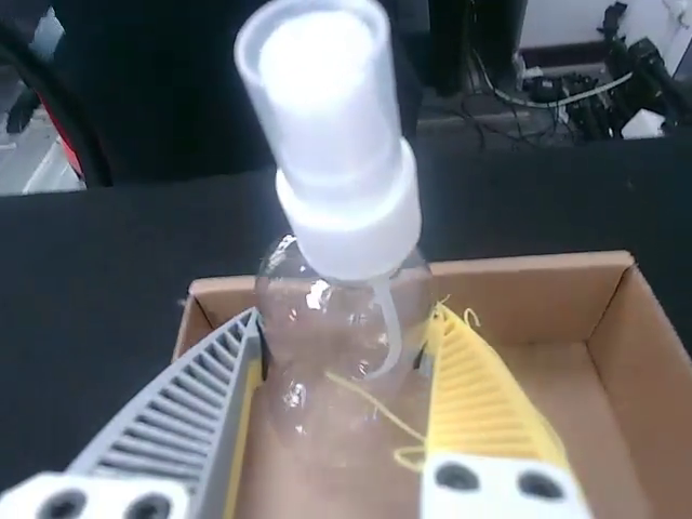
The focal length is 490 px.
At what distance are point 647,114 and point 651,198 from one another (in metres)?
1.231

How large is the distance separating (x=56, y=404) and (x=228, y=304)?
0.100m

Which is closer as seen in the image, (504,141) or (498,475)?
(498,475)

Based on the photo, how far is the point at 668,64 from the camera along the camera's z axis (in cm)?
134.8

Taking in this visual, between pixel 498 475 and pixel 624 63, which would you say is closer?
pixel 498 475

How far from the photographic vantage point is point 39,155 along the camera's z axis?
1728 millimetres

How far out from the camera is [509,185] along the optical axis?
259 millimetres

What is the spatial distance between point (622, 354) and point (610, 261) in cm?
3.4

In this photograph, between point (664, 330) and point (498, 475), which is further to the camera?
point (664, 330)

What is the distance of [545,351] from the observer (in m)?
0.199

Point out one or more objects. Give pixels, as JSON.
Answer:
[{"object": "clear bottle", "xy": [325, 380]}]

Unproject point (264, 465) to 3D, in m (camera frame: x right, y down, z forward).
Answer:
(-0.026, 0.080, 0.184)

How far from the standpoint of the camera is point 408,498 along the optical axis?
0.558 ft

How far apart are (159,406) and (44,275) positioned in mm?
209

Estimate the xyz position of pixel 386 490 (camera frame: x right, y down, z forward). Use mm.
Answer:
(19, 83, 172)

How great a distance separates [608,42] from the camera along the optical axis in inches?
64.01

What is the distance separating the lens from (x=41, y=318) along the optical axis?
24.3cm

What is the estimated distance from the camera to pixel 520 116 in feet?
5.125
